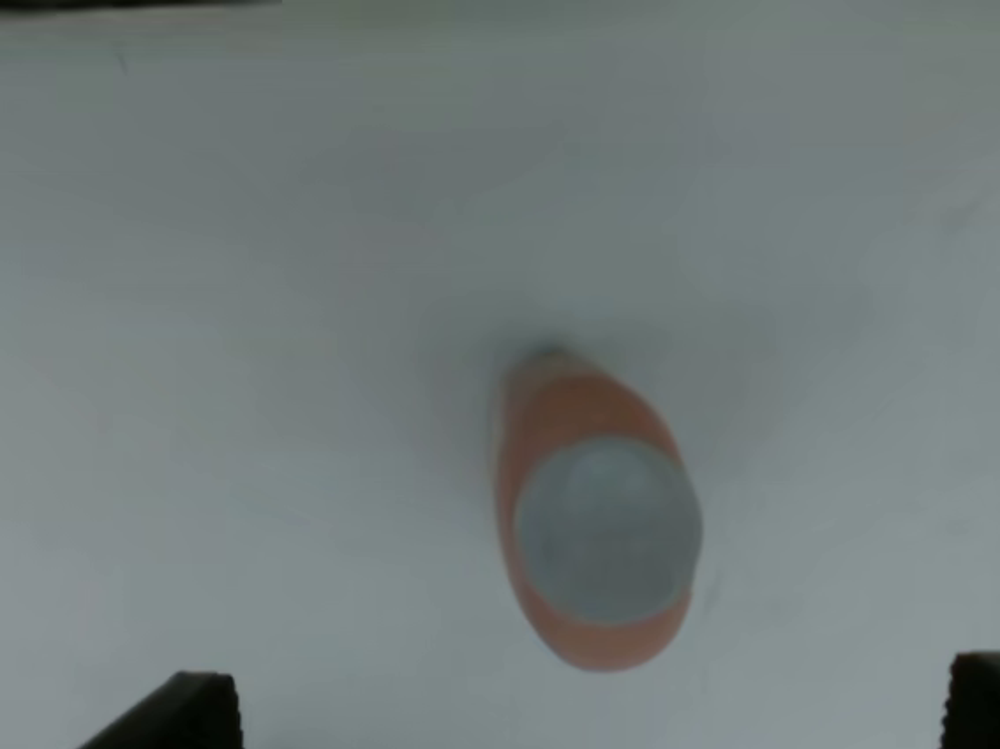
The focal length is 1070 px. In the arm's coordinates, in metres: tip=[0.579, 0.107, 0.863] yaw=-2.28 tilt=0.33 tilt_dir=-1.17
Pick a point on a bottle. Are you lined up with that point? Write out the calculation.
Bottle: at (597, 503)
Going straight down, the gripper lands at: (556, 602)
Gap right in the image ~ 0.006 m
Gap up in the image ~ 0.014 m
Image right, in the arm's axes = (cos(yaw), sin(yaw)) = (cos(-2.28), sin(-2.28)) = (-0.651, -0.759)
Image up, in the arm's axes = (-sin(yaw), cos(yaw)) = (0.759, -0.651)
Move = gap right * image right + gap up * image up = 0.006 * (-0.651, -0.759) + 0.014 * (0.759, -0.651) = (0.007, -0.014) m
Target = tip + move = (0.579, 0.107) + (0.007, -0.014) = (0.586, 0.093) m
Distance to move = sqrt(0.007**2 + (-0.014)**2) = 0.016 m
Lined up (within 0.02 m)? 0.016 < 0.02, so yes
